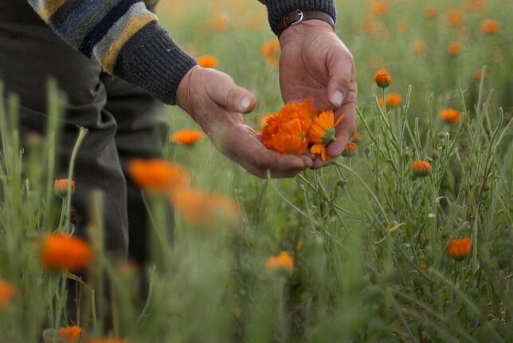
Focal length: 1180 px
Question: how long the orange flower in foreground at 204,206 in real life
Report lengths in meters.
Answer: 0.06

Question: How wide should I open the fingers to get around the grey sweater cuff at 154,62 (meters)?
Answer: 0.09

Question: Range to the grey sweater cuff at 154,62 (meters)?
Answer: 1.52

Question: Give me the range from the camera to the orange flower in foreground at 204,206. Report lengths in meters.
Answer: 0.99

